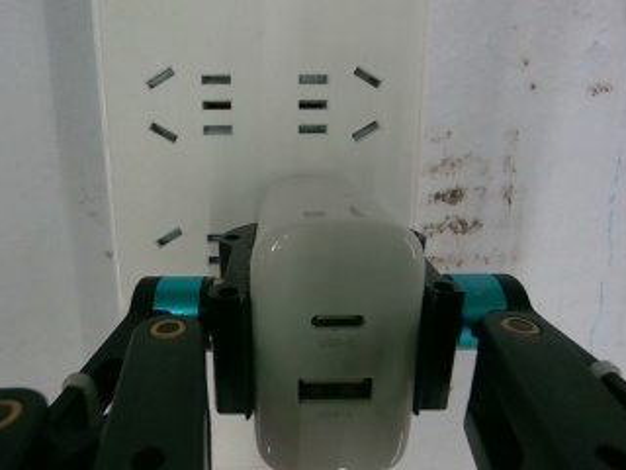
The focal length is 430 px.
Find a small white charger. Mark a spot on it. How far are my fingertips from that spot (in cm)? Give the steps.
Where the fingertips would meet: at (307, 259), depth ≈ 11.2 cm
Small white charger: at (339, 257), depth ≈ 7.0 cm
Forward = object depth - fingertip depth = 7.0 - 11.2 = -4.2 cm
Right of the fingertips ≈ 0.2 cm
Down from the fingertips ≈ -0.3 cm
Distance = √(forward² + right² + down²) = √((-4.2)² + 0.2² + (-0.3)²) = 4.2 cm
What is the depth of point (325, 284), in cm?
7.1
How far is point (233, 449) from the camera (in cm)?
12.2
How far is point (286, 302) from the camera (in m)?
0.072
